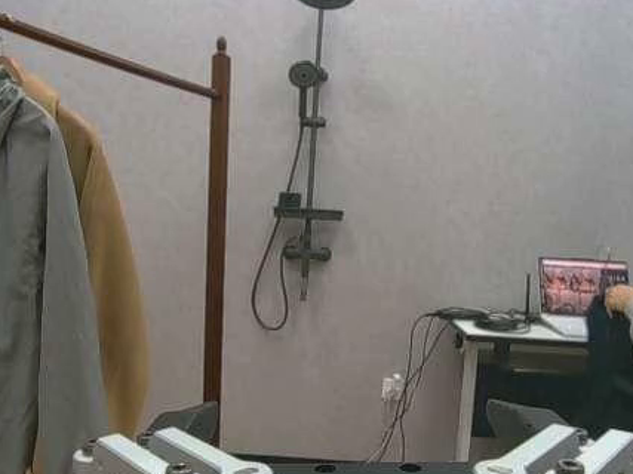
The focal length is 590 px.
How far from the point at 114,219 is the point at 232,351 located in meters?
1.572

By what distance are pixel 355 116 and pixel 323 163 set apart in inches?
9.00

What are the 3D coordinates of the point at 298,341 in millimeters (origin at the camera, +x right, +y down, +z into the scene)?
(-74, 443, 2451)

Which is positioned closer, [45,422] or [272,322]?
[45,422]

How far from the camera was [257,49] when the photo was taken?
242.7cm

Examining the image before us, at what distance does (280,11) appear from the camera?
2420 millimetres

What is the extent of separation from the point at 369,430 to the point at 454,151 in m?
1.220

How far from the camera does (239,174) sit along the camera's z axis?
8.014ft

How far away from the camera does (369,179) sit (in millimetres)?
2424

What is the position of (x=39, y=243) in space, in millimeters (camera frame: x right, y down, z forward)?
(-428, 11, 909)

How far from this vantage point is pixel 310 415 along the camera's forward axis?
8.061ft

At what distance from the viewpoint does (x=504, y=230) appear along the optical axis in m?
2.409

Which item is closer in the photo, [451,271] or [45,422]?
[45,422]

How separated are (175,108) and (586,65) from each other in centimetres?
166.9

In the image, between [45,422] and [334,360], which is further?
[334,360]

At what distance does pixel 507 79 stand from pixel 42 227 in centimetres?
200.2

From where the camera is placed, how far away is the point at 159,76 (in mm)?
1357

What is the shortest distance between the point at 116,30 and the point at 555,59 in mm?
1777

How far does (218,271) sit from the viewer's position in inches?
63.06

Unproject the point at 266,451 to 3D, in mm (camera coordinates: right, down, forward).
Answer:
(-216, 919, 2455)

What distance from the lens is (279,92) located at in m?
2.428
